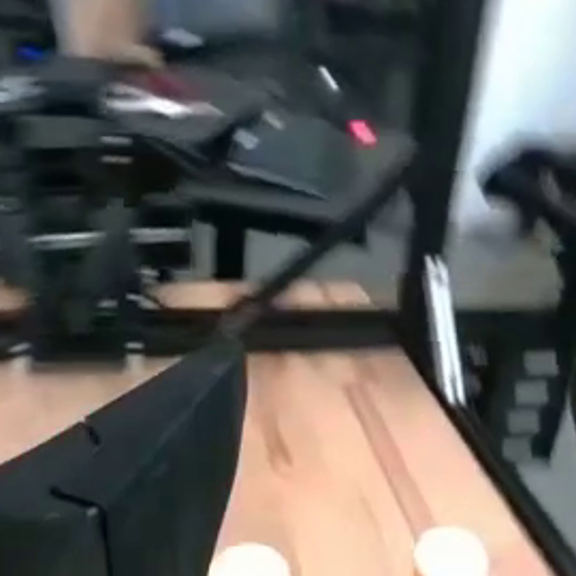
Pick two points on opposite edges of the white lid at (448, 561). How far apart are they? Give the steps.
Actual size ~ 4.8 cm
Opposite edges: (414, 561), (487, 561)
Apparent size = 487 - 414 = 73 px
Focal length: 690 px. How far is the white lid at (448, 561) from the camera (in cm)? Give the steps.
Depth = focal length * actual size / apparent size = 690 * 4.8 / 73 = 45.4 cm
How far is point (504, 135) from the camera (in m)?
1.094
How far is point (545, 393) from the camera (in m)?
0.946
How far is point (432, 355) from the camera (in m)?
0.810
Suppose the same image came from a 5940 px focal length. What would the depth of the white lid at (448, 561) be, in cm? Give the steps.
Depth = focal length * actual size / apparent size = 5940 * 4.8 / 73 = 390.6 cm
